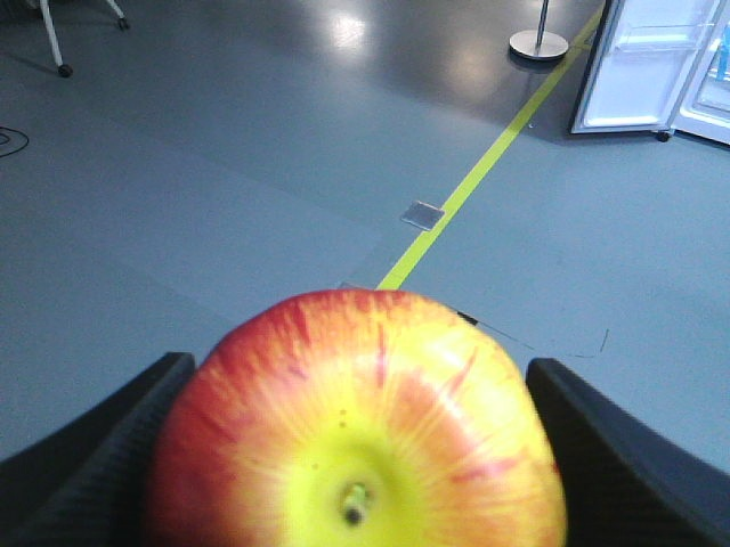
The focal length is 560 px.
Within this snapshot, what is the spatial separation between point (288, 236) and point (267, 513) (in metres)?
1.773

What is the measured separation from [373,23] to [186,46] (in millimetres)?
961

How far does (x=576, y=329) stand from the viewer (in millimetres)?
1567

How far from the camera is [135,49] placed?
276.0 centimetres

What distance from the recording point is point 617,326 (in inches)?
61.87

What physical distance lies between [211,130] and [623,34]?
1.535m

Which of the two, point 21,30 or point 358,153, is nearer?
point 358,153

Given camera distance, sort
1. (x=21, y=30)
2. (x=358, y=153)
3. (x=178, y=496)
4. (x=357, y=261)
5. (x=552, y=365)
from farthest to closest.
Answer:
(x=21, y=30)
(x=358, y=153)
(x=357, y=261)
(x=552, y=365)
(x=178, y=496)

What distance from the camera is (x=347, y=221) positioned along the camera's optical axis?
1.888 m

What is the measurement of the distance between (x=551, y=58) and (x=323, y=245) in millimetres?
1568

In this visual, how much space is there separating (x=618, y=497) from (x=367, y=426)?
0.038m

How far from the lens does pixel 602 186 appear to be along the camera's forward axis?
200.0cm

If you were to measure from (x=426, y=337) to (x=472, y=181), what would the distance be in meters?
1.990

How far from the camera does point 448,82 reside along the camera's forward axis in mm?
2532

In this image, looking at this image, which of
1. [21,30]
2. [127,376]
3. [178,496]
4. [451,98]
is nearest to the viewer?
[178,496]

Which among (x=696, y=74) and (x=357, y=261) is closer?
(x=357, y=261)

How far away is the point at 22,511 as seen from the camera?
66 mm

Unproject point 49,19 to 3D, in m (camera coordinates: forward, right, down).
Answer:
(2.478, -1.369, -1.032)

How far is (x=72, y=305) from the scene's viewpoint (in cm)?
164.7

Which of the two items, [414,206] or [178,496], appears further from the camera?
[414,206]

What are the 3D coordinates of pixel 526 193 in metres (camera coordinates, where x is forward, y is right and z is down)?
(1.980, 0.574, -0.219)

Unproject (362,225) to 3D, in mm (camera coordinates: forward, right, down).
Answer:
(1874, -3, -101)

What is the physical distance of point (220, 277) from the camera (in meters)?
1.716
